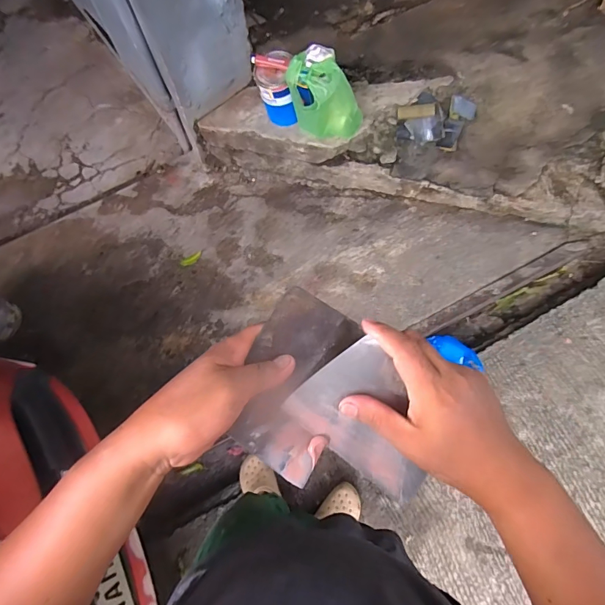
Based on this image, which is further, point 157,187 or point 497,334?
point 157,187

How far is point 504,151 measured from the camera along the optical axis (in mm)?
1618

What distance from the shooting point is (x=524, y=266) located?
154.2cm

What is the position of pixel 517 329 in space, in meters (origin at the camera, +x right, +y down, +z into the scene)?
(0.771, 0.095, 1.433)

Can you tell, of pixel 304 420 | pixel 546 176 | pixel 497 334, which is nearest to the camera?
pixel 304 420

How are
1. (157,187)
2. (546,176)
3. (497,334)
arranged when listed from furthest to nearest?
(157,187)
(546,176)
(497,334)

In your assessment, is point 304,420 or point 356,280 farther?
point 356,280

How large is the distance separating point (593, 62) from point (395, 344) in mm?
2062

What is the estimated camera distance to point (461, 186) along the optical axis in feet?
5.262

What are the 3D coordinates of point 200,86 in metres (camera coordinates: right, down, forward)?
(-0.417, -0.880, 1.631)

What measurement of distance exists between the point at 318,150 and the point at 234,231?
0.526m

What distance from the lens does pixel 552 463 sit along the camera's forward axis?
1.253 metres

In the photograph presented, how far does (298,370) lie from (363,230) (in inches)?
57.87

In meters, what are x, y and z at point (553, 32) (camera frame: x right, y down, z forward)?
(1.093, -1.175, 1.745)

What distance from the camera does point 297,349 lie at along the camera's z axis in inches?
13.32

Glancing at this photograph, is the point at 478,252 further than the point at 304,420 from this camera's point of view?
Yes

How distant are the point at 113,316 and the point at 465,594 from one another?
167.3 cm

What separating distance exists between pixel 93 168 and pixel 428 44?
5.902 feet

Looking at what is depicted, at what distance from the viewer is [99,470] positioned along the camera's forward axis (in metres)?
0.271

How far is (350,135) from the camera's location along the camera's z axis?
1604 mm

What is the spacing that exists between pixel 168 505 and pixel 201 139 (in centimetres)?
154.9

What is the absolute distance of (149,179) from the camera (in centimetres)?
207.3

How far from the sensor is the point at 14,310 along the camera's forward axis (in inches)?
68.95
